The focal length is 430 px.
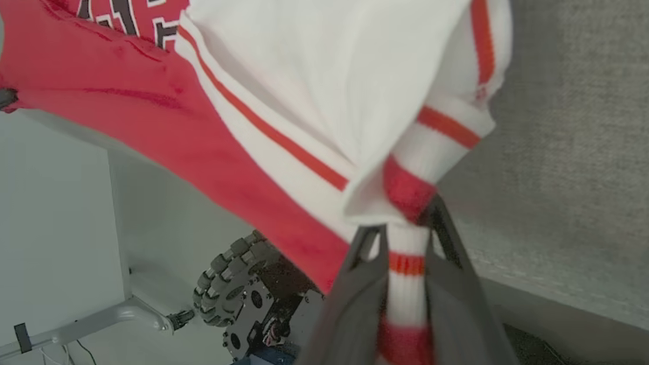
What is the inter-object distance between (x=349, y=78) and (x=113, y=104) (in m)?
0.172

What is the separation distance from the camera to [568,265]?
118 mm

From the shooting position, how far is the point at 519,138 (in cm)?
11.0

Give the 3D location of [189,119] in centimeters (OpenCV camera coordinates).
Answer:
(-5.2, -2.5, 17.9)

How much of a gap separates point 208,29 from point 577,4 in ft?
0.374

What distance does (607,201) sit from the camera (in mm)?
101

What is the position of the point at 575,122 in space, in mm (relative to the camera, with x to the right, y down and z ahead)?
(61, -15, 98)

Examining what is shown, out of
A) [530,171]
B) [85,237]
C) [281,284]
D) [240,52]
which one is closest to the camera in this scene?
[530,171]

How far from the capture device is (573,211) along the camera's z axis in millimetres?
109

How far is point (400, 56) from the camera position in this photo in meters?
0.089

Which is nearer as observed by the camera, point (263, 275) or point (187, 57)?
point (187, 57)

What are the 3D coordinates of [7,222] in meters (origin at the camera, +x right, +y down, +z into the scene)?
(-0.626, 0.079, 0.941)

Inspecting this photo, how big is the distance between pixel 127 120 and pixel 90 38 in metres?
0.063

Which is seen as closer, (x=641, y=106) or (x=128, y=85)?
(x=641, y=106)

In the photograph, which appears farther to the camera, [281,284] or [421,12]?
[281,284]

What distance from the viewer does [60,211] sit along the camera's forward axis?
3.230 feet

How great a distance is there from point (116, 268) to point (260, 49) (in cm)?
109.2

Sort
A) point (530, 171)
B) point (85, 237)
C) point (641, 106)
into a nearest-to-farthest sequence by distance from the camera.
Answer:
point (641, 106)
point (530, 171)
point (85, 237)

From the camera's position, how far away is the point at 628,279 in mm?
107

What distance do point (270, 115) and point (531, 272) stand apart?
0.306ft

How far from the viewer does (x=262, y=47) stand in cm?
13.0

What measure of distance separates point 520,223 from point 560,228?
0.038 feet

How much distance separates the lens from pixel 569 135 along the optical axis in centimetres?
10.0
